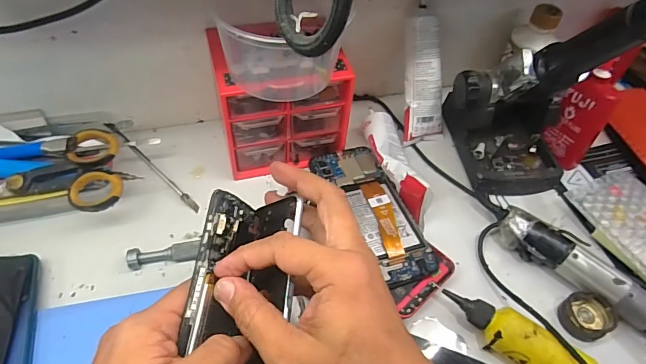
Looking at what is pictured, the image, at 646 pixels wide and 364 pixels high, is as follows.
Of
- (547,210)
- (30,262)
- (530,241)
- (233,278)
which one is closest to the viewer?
(233,278)

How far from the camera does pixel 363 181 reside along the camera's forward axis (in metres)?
0.426

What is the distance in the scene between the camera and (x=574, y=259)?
374 mm

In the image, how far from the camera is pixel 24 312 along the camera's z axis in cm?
33.4

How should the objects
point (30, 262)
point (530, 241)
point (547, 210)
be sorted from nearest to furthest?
point (30, 262), point (530, 241), point (547, 210)

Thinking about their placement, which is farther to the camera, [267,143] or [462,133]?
[462,133]

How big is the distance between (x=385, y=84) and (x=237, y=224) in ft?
1.061

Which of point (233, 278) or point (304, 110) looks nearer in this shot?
point (233, 278)

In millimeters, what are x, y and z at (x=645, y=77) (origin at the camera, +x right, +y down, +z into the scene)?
(449, -146, 586)

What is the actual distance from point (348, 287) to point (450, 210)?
9.92 inches

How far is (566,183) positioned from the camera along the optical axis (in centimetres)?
47.0

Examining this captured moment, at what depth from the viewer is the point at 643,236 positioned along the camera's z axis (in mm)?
396

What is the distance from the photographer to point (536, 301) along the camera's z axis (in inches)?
15.13

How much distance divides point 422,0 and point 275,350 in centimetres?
38.4

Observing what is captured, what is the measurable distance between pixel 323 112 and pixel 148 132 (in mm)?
213

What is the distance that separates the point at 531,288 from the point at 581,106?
20.0 cm

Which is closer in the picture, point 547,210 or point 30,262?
point 30,262

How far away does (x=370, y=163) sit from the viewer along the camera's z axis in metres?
0.447

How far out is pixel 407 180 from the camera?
0.406 metres

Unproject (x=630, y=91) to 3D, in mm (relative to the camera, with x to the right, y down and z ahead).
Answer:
(425, -125, 581)

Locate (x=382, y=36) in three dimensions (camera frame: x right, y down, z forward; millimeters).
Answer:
(68, -165, 479)

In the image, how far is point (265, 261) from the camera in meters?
0.252

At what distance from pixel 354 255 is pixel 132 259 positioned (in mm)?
227
